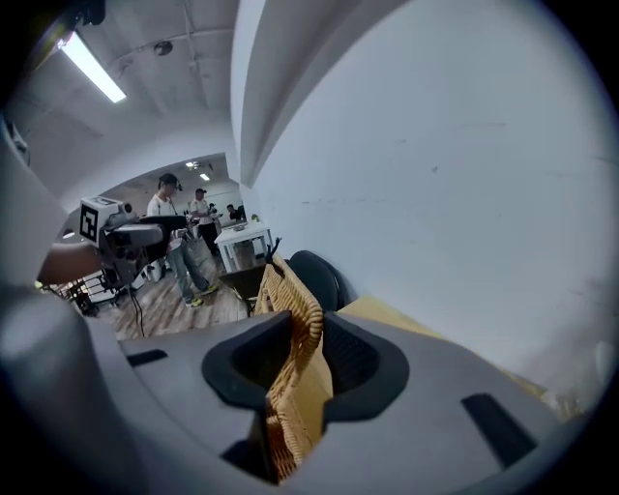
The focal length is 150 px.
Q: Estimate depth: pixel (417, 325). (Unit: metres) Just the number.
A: 0.23
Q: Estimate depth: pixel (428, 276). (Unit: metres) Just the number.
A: 0.21
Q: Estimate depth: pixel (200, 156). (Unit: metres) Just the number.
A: 2.08
